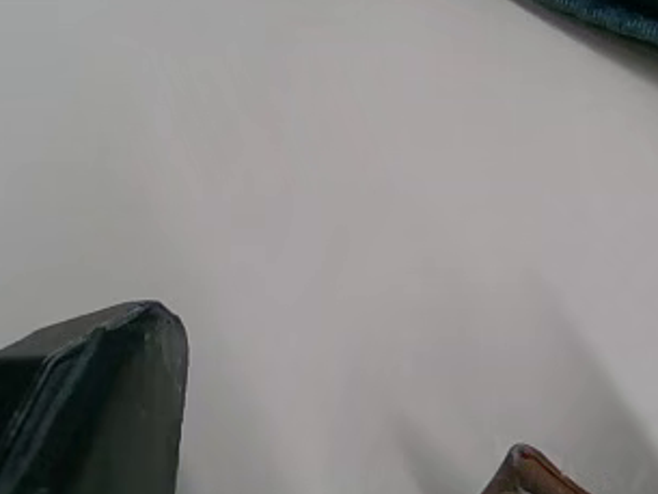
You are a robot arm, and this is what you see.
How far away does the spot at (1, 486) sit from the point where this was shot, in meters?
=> That's 0.062 meters.
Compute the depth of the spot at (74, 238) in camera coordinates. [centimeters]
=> Maybe 15.1 centimeters.
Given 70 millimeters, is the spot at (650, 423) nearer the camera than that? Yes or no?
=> no
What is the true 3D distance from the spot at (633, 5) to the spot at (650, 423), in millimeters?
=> They're about 97 millimeters apart.
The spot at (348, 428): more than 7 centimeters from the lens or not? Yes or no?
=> yes
